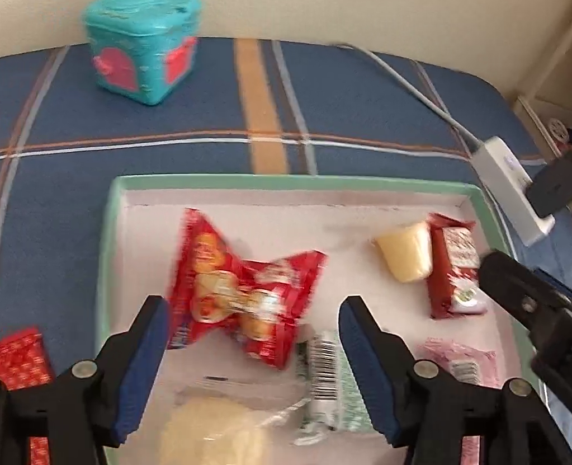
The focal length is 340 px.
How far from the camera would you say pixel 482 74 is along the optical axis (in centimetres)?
44.7

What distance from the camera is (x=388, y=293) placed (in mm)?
235

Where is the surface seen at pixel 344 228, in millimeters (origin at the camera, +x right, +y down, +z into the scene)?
(43, -3, 249)

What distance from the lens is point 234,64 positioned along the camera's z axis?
30.9 cm

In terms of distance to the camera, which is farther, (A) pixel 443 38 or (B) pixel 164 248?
(A) pixel 443 38

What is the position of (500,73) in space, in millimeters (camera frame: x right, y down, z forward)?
(366, -255, 447)

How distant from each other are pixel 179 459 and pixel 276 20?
39.7 centimetres

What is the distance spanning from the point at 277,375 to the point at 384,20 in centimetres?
39.5

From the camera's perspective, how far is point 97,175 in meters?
0.219

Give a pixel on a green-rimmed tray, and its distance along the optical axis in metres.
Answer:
(110, 256), 0.175 metres

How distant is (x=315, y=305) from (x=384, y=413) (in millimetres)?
143

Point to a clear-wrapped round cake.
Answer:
(214, 451)

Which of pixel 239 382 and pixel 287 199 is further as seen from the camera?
pixel 287 199

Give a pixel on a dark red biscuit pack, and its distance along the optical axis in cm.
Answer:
(454, 272), 22.6 cm

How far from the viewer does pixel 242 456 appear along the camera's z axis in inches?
5.34

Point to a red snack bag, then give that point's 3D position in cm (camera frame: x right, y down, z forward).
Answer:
(247, 300), at (-1.8, 3.3, 16.3)

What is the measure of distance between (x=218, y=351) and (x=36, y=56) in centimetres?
35.0

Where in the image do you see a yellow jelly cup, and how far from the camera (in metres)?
[407, 258], 0.222 metres

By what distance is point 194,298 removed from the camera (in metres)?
0.159

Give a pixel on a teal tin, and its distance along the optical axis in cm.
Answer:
(144, 40), 20.2 cm

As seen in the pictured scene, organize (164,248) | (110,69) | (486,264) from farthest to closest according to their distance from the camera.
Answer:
1. (110,69)
2. (164,248)
3. (486,264)

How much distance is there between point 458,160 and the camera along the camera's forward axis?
327 millimetres

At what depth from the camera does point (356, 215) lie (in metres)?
0.257
